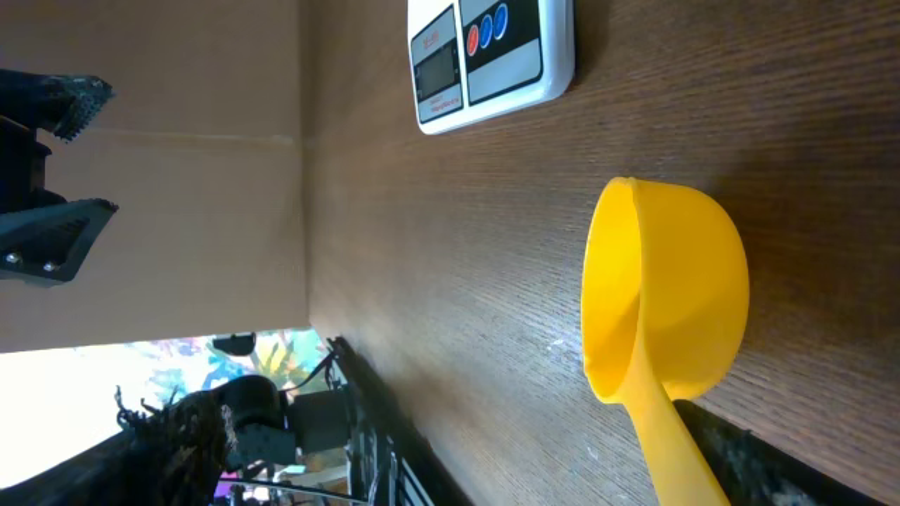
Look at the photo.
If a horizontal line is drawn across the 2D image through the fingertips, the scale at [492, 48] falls above it.
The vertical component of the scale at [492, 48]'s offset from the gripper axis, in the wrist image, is 6.9 cm up.
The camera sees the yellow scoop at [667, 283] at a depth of 10.9 cm.
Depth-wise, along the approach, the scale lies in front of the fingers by 17.0 cm.
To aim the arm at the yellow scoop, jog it 5.3 cm to the right and 1.9 cm up.
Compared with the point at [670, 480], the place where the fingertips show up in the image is higher.
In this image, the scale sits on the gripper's right.
